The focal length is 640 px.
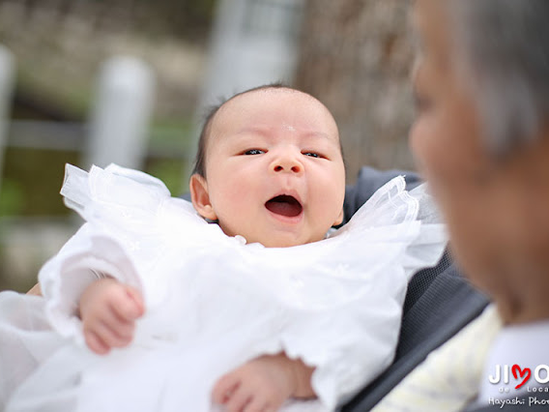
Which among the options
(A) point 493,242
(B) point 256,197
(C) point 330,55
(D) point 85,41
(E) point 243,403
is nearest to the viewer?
(A) point 493,242

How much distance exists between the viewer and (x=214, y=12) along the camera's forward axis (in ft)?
38.6

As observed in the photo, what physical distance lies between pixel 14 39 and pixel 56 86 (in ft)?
3.39

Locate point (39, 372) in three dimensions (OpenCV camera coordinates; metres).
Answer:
(-0.42, 0.30, 1.16)

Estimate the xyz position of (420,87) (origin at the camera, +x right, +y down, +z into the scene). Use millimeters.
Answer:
(194, -157, 851)

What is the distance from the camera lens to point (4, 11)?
9362 millimetres

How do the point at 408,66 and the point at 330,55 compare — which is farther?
the point at 330,55

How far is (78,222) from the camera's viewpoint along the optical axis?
4542 mm

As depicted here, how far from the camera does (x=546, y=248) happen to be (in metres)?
0.74

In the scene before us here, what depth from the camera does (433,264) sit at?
124 centimetres

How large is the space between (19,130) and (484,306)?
431cm

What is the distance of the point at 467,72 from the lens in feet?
2.42

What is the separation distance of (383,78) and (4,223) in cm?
300

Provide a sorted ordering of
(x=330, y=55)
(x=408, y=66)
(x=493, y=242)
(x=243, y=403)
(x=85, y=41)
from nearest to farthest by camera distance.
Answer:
1. (x=493, y=242)
2. (x=243, y=403)
3. (x=408, y=66)
4. (x=330, y=55)
5. (x=85, y=41)

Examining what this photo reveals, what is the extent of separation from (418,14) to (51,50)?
9.62 metres

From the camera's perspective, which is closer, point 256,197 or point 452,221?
point 452,221

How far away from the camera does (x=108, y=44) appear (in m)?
10.3

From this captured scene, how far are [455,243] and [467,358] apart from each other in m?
0.27

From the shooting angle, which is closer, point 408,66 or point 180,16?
point 408,66

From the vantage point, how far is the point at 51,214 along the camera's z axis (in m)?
6.09

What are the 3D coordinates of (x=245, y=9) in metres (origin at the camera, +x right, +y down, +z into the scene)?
(-0.27, -1.86, 6.10)

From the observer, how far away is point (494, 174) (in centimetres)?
74

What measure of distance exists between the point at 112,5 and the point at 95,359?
10202 millimetres
